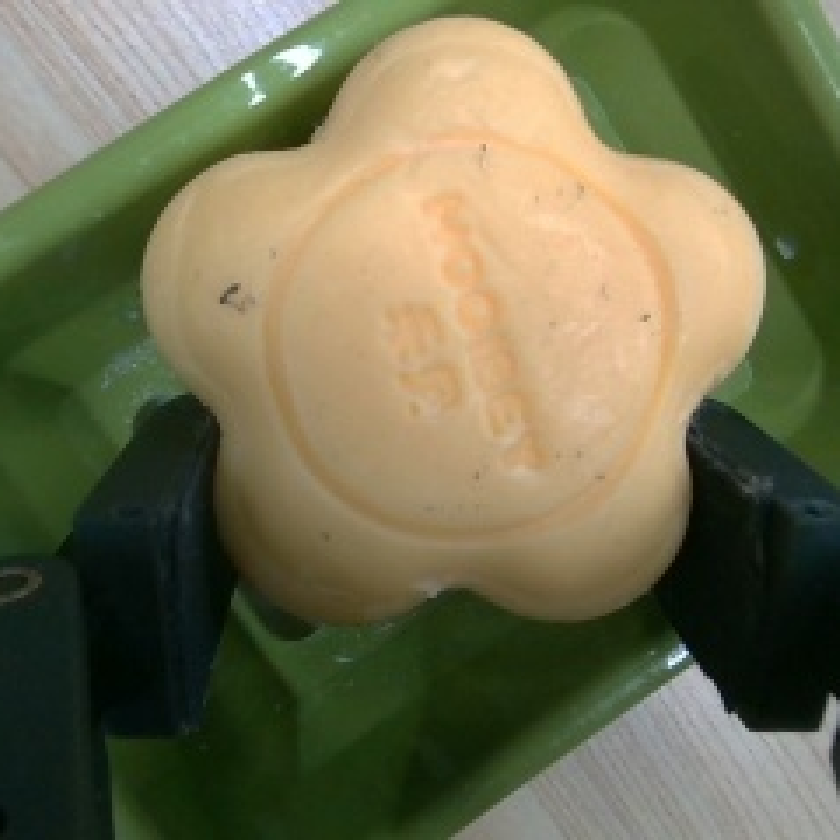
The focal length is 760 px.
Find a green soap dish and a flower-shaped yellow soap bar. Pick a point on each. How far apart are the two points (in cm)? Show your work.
Green soap dish: at (383, 726), depth ≈ 10.6 cm
Flower-shaped yellow soap bar: at (453, 288), depth ≈ 6.0 cm
Gap in the image plane ≈ 5.3 cm
Depth gap = 10.6 − 6.0 = 4.6 cm
Straight-line distance = √(gap in the image plane² + depth gap²) = √(5.3² + 4.6²) = 7.0 cm
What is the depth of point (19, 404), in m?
0.101
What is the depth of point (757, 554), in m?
0.066
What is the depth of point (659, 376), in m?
0.063
